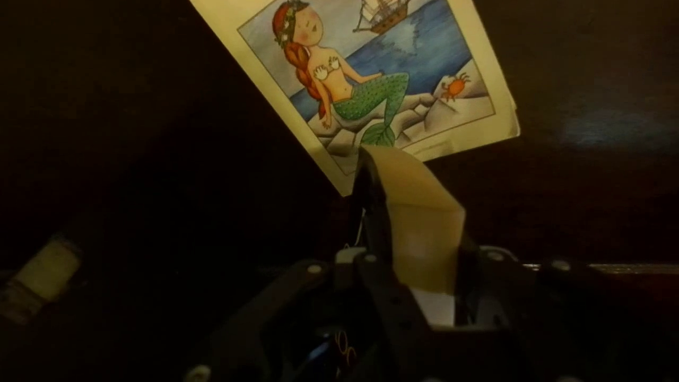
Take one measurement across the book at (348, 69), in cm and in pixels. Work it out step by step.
True span ≈ 13.1 cm
Edge pixels: (266, 98), (482, 23)
Span in pixels = √((482 - 266)² + (98 - 23)²) = 229 px
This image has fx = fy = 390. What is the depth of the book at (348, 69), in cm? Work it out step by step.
Distance = focal length · true span / span in pixels = 390 · 13.1 / 229 = 22.3 cm
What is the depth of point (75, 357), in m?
0.18
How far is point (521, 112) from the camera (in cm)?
26.8
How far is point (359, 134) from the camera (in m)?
0.25
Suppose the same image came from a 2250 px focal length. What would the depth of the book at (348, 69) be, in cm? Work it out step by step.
Distance = focal length · true span / span in pixels = 2250 · 13.1 / 229 = 128.7 cm
